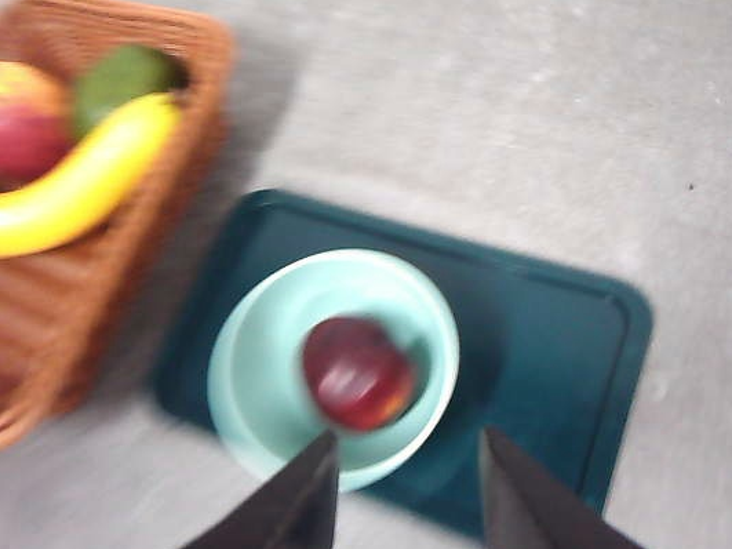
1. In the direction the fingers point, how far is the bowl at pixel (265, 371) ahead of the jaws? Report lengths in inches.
7.6in
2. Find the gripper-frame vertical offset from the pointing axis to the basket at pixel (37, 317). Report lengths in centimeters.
8.5cm down
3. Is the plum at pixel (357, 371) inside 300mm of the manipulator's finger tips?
yes
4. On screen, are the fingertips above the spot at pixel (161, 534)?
yes
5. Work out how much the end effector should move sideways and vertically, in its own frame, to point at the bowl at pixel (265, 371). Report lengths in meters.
0.076m left, 0.084m down
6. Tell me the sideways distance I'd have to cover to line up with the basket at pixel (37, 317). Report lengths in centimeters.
23.9cm left
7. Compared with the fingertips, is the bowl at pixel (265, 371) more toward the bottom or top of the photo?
top
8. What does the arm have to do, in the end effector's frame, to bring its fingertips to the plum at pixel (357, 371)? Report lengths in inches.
0.9in left, 2.7in down, 6.4in forward
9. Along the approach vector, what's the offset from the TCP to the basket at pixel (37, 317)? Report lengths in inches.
10.6in
